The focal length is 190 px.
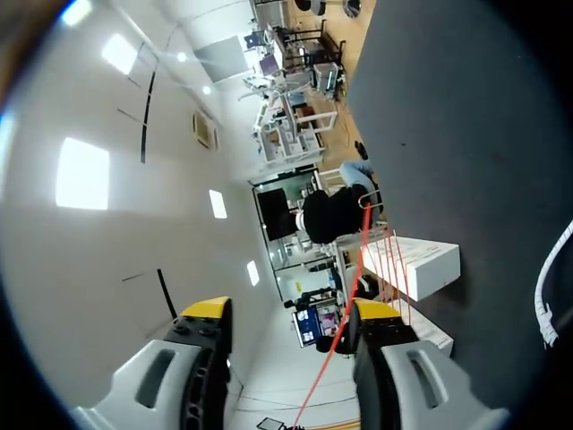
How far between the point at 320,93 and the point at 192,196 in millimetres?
2698

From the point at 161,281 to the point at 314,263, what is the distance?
4450 mm

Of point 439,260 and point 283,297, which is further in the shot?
point 283,297

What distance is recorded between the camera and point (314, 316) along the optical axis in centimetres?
238.3

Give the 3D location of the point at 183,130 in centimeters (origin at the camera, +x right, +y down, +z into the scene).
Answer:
(-195.1, -159.5, 271.8)

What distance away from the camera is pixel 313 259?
548.2 centimetres

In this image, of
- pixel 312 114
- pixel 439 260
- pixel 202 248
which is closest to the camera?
pixel 439 260

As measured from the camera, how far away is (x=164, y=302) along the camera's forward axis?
1.565 metres

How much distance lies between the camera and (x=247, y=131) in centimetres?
470.7

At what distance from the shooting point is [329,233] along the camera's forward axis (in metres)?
1.529

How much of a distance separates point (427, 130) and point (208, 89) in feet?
18.643

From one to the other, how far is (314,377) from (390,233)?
3.079 meters

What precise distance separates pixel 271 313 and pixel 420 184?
19.287ft

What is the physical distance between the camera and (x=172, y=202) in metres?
2.222

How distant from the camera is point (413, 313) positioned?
0.393m

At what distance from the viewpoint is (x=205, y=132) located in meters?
3.672

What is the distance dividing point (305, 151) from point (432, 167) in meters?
4.445

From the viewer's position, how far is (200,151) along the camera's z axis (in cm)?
332.5

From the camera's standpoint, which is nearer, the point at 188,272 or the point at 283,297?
the point at 188,272

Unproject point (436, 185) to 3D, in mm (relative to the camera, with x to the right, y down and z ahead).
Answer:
(266, -61, 269)

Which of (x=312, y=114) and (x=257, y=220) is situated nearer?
(x=312, y=114)

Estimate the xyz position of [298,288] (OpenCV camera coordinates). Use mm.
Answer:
(219, 2164, 5671)

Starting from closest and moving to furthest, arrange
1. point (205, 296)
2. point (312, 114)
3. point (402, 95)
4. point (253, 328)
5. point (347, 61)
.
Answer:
point (402, 95), point (347, 61), point (205, 296), point (253, 328), point (312, 114)
